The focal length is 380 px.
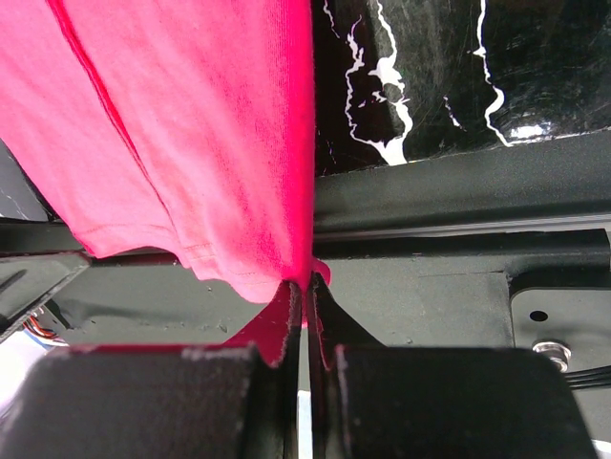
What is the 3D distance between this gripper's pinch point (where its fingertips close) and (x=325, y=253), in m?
0.043

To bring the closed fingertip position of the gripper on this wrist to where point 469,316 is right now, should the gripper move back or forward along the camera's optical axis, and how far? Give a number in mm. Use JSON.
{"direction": "forward", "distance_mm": 23}

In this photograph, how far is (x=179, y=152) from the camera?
16.6cm

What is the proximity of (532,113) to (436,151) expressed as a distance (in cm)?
3.1

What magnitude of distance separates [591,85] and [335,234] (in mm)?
114

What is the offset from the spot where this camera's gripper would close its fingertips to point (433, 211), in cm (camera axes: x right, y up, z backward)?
(5.5, 2.9, -1.1)

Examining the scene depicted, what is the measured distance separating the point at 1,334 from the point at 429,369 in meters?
0.304

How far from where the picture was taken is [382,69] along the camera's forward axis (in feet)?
0.413

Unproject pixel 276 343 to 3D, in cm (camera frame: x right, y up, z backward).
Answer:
(-0.7, -2.4, -8.0)

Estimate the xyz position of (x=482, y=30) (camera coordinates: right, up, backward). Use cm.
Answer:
(5.1, 6.0, -10.8)

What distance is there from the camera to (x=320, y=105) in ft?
0.467

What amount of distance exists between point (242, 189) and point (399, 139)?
0.214 ft

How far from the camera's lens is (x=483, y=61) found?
11.3 centimetres

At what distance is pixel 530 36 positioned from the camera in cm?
10.5

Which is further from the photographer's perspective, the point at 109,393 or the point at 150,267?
the point at 150,267

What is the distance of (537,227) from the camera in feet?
0.479

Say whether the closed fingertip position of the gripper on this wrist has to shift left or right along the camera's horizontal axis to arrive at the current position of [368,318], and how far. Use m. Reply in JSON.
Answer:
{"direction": "right", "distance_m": 0.034}

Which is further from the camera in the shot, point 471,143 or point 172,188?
point 172,188

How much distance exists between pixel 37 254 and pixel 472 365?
0.287 m

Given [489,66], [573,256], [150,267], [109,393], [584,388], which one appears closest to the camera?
[109,393]

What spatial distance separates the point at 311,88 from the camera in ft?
0.414

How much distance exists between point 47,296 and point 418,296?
244 millimetres

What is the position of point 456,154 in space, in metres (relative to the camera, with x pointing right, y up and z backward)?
(0.053, 0.028, -0.133)

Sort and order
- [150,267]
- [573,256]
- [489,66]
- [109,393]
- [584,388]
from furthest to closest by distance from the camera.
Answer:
[150,267], [584,388], [573,256], [489,66], [109,393]

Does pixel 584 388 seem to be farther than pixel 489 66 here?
Yes

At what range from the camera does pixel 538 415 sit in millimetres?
30

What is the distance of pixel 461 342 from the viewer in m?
0.183
